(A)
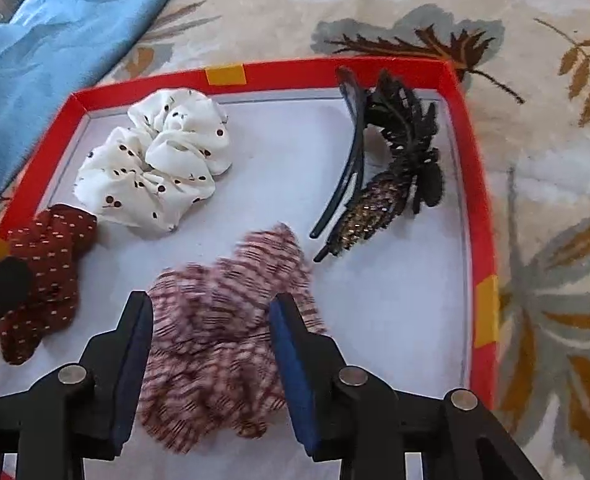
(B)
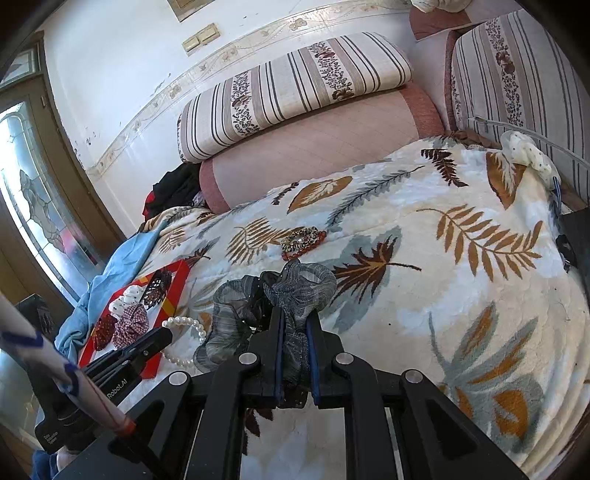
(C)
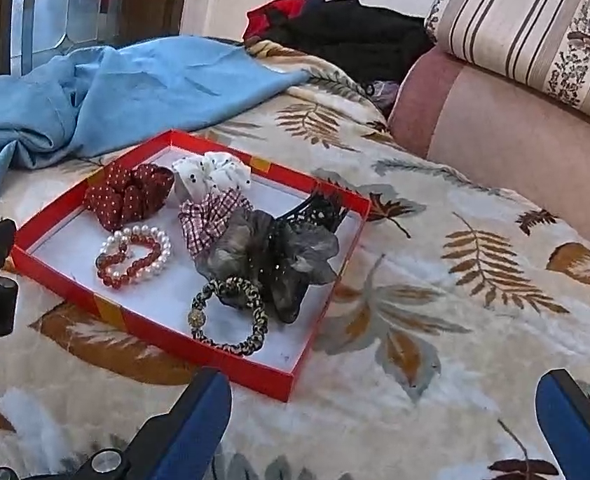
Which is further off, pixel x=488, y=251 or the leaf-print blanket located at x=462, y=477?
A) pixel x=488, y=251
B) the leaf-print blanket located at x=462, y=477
A
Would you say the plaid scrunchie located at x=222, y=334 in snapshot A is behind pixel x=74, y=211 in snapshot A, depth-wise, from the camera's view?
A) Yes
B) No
B
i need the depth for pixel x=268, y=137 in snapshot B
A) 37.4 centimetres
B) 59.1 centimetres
B
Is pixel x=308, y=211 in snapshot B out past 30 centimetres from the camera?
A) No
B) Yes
B
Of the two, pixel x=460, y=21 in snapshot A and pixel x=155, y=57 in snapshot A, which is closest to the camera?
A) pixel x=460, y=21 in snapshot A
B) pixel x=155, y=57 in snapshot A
A
